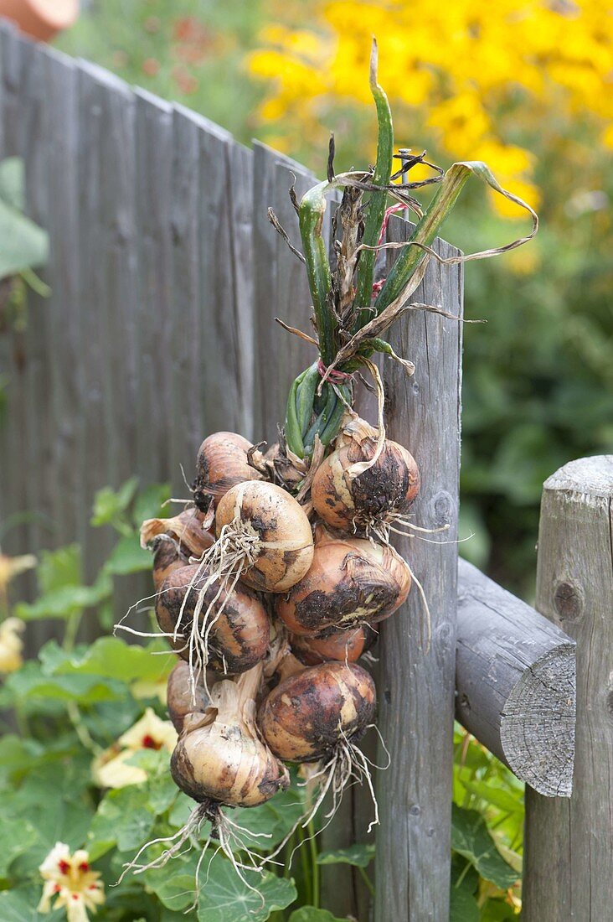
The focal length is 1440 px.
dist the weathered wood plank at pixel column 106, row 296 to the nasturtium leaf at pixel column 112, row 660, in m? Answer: 0.39
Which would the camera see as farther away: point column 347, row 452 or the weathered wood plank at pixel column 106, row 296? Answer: weathered wood plank at pixel column 106, row 296
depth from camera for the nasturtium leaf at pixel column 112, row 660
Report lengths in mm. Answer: 954
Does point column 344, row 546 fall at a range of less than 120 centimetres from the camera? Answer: yes
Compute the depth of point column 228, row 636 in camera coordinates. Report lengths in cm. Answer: 70
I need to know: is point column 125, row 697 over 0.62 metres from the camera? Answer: yes
